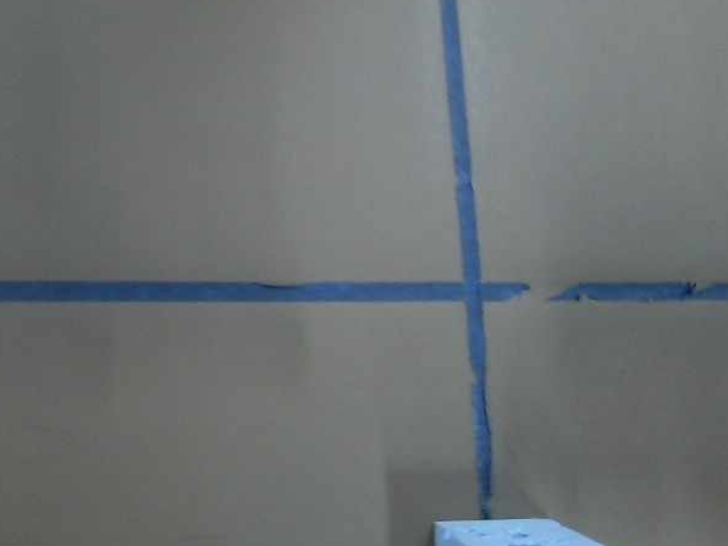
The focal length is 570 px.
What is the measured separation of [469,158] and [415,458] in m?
0.150

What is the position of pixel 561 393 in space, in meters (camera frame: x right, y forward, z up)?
(0.096, 0.278, -0.059)

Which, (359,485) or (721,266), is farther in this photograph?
(721,266)

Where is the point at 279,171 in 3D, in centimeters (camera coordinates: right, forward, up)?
(-4.1, 27.8, 5.0)

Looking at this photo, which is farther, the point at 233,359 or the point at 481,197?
the point at 481,197

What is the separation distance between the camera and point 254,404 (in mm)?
260

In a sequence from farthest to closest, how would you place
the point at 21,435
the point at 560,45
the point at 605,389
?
the point at 560,45 > the point at 605,389 > the point at 21,435

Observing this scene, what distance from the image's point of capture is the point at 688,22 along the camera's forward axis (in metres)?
0.316

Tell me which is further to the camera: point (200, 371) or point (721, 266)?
point (721, 266)

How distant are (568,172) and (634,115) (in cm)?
5.0

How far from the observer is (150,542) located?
247 mm

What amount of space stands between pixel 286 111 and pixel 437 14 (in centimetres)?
9.6

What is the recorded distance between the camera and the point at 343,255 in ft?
0.903

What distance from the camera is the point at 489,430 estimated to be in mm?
271

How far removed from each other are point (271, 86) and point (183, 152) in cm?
5.4

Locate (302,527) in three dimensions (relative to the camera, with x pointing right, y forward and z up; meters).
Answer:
(-0.028, 0.255, -0.115)

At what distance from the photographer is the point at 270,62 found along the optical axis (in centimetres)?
28.5

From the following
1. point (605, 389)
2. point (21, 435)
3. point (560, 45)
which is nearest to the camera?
point (21, 435)

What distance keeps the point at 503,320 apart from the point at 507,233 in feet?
0.143

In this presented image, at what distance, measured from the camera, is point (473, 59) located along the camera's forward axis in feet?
0.977

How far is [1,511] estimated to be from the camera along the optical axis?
24.1cm

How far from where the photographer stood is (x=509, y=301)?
28.2 cm

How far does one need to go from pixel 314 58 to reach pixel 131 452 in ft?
0.682
